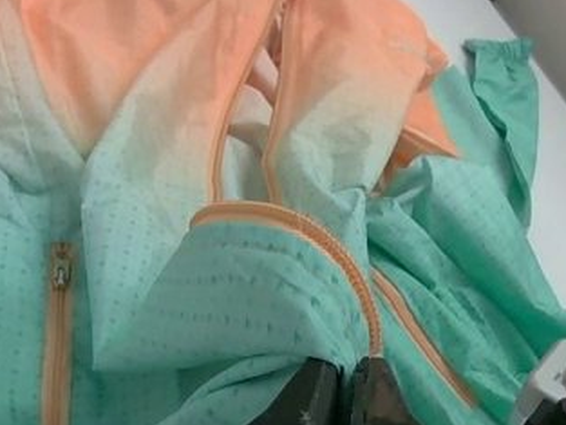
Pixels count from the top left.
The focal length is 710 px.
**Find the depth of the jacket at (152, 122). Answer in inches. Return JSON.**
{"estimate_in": 16.3}

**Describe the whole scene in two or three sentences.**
A lightweight, crumpled jacket fills most of the view, with peach at the top blending into mint green below and orange zippers running through it. Dark gripper fingers at the bottom edge are at a fold of the fabric. Part of a white surface shows on the right, with a pale object at the lower right edge.

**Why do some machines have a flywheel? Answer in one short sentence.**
A flywheel stores rotational energy and helps keep the machine's speed steady.

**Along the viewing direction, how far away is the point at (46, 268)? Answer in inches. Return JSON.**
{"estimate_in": 13.8}

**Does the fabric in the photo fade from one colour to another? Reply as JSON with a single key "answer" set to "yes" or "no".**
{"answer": "yes"}

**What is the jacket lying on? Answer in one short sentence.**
The jacket is lying on a white surface.

